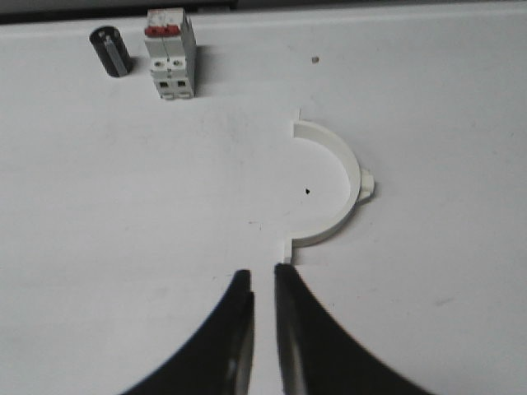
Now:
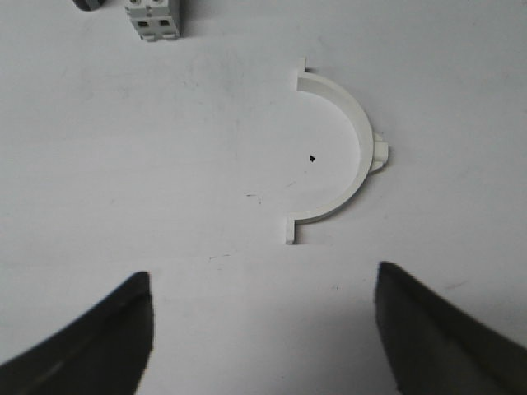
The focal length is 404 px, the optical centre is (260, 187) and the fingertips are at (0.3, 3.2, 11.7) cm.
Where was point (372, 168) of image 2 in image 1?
[361, 197]
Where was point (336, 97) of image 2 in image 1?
[327, 141]
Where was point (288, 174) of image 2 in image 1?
[286, 204]
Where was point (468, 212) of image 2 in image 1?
[449, 236]
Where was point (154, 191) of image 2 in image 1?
[165, 219]
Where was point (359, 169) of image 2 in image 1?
[349, 197]
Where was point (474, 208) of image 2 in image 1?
[454, 233]
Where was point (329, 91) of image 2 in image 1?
[321, 136]
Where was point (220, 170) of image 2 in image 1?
[224, 202]
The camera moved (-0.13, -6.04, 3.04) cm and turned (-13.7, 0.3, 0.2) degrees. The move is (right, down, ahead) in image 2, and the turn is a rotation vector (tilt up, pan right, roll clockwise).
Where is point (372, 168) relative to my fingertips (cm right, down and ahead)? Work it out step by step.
Match in image 1: (361, 197)
Lens distortion: small
Corrected for the turn = (361, 197) rotated by (13.7, -0.3, -0.2) degrees = (361, 99)
Shift in y = 99 - 168 = -69 px
Pixels from centre = 99 - 187 = -88 px
Depth = (focal length · move down - pixels from centre · move ahead) / shift = (404 · (-6.04) - (-88) · 3.04) / (-69) = (-2440.16 - (-267.52)) / (-69) = -2172.64 / (-69) = 31.5 cm
Right of the camera = (x - centre x) · depth / focal length = (372 - 260) · 31.5 / 404 = 8.7 cm
Down from the camera = (y - centre y) · depth / focal length = (168 - 187) · 31.5 / 404 = -1.5 cm
From the fingertips = (right, down, depth) - fingertips = (8.7, -1.5, 31.5) - (0.3, 3.2, 11.7) = (8.4, -4.7, 19.8) cm
Between the fingers? no
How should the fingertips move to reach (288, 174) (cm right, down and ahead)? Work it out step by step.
Match in image 1: (286, 204)
Lens distortion: small
Corrected for the turn = (286, 204) rotated by (13.7, -0.3, -0.2) degrees = (284, 106)
Shift in y = 106 - 174 = -68 px
Pixels from centre = 106 - 187 = -81 px
Depth = (focal length · move down - pixels from centre · move ahead) / shift = (404 · (-6.04) - (-81) · 3.04) / (-68) = (-2440.16 - (-246.24)) / (-68) = -2193.92 / (-68) = 32.3 cm
Right of the camera = (x - centre x) · depth / focal length = (288 - 260) · 32.3 / 404 = 2.2 cm
Down from the camera = (y - centre y) · depth / focal length = (174 - 187) · 32.3 / 404 = -1.0 cm
From the fingertips = (right, down, depth) - fingertips = (2.2, -1.0, 32.3) - (0.3, 3.2, 11.7) = (1.9, -4.2, 20.6) cm
Between the fingers? no
